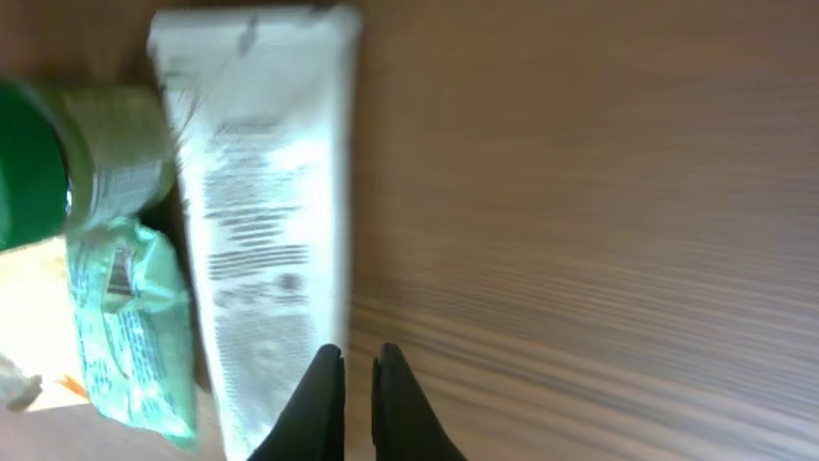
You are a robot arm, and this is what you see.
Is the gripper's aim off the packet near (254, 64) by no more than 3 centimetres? No.
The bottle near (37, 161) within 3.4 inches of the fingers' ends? No.
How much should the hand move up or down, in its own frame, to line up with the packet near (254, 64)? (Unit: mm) Up 43 millimetres.
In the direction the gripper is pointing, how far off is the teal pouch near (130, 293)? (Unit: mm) 111 millimetres.
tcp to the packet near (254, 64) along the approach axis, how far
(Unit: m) 0.106 metres.
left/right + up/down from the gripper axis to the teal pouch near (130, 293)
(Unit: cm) Left 10.5 centimetres and down 6.3 centimetres.
